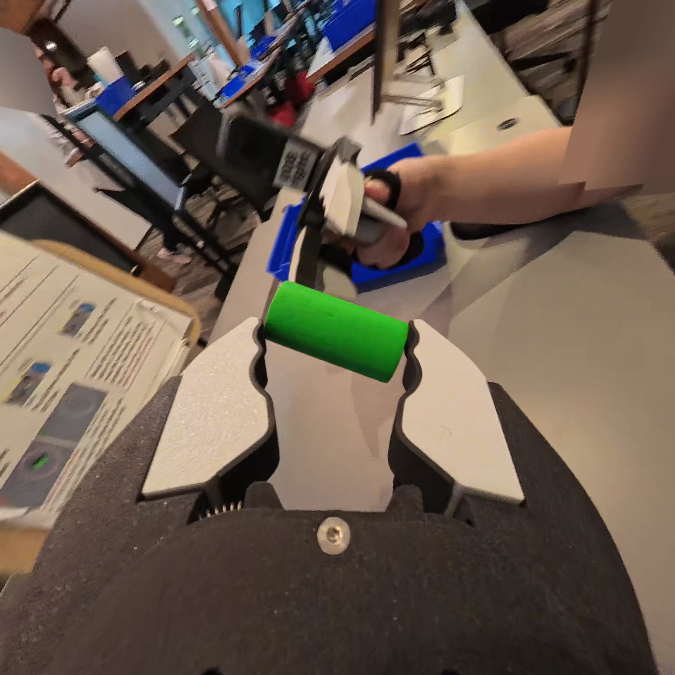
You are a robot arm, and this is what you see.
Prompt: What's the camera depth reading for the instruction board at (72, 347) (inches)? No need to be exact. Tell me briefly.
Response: About 14 in.

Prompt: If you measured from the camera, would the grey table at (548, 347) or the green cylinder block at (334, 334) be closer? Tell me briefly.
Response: The green cylinder block.

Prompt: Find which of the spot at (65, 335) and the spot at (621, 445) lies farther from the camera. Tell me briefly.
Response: The spot at (65, 335).

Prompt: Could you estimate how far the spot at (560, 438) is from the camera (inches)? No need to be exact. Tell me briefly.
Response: 11 in or so.

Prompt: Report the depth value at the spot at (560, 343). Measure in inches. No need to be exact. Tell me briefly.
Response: About 12 in from the camera.

